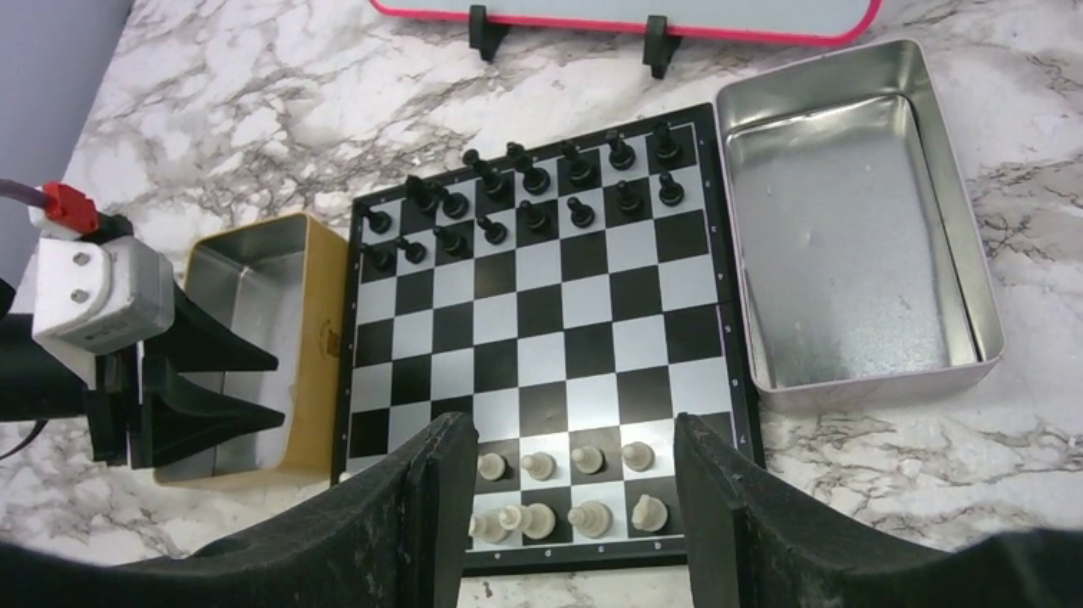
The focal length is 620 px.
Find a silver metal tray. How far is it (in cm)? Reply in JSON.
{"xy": [871, 321], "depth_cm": 34.2}
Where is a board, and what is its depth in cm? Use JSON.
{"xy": [563, 333], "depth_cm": 38.7}
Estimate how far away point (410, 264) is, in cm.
44.3
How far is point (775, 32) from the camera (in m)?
0.386
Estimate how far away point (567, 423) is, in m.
0.368
